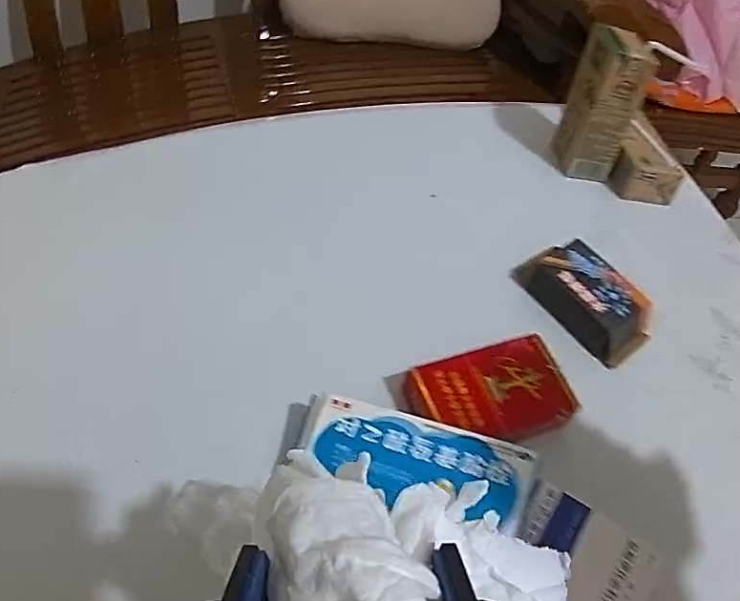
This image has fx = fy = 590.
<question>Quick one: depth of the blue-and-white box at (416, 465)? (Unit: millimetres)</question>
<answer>About 261 mm.</answer>
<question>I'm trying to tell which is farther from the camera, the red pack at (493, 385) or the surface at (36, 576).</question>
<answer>The red pack at (493, 385).</answer>
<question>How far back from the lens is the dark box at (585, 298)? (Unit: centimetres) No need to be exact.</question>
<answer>About 36 cm.</answer>
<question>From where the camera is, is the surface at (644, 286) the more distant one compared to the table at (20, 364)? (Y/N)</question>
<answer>Y.</answer>
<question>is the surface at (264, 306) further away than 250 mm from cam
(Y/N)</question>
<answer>Y.</answer>
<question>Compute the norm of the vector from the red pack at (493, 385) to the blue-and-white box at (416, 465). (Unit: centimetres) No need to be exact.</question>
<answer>About 7 cm.</answer>
